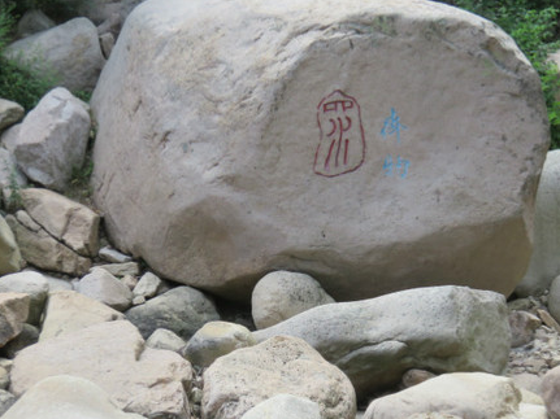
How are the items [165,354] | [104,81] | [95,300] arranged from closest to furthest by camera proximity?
[165,354] < [95,300] < [104,81]

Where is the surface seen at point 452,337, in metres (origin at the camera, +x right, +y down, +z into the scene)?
(0.78, 0.58, 4.57)

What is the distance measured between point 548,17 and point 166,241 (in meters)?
3.97

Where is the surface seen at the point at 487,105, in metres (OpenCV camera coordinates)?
(1.15, -0.57, 5.54)

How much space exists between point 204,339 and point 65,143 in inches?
90.9

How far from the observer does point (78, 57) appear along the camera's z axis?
7.28 meters

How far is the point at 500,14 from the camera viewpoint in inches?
319

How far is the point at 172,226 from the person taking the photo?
5.73 m

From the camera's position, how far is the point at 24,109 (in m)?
6.85

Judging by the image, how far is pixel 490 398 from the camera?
12.9 feet

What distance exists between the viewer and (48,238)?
6011mm

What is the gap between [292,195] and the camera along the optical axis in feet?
17.9

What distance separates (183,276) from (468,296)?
1789mm

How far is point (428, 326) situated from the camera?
15.0 feet

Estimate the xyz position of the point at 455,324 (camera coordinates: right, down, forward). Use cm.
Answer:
(80, 52, 459)

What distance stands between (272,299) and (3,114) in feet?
8.06

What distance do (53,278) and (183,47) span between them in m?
1.57

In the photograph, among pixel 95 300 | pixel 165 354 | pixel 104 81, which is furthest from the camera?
pixel 104 81

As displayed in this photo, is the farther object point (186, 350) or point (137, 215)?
point (137, 215)

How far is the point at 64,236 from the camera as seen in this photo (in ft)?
19.9

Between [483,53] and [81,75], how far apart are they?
3.13 m

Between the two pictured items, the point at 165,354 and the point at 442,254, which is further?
the point at 442,254

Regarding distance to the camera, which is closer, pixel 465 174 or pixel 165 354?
pixel 165 354
